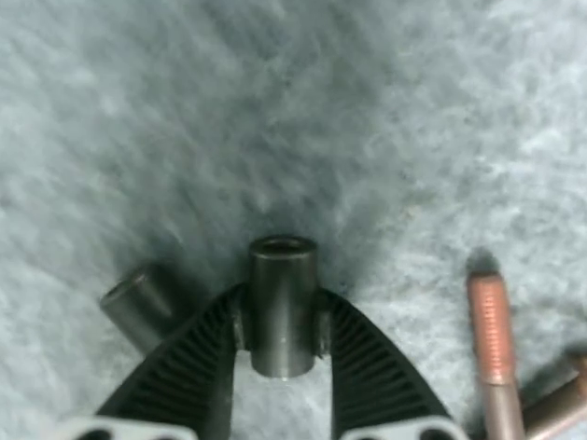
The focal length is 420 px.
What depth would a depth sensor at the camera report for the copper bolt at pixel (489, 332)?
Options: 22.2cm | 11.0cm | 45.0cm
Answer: 11.0cm
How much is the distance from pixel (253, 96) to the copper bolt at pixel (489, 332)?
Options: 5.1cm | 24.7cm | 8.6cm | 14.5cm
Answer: 8.6cm
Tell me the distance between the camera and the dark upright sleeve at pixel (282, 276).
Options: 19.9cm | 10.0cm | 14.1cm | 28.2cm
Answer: 10.0cm
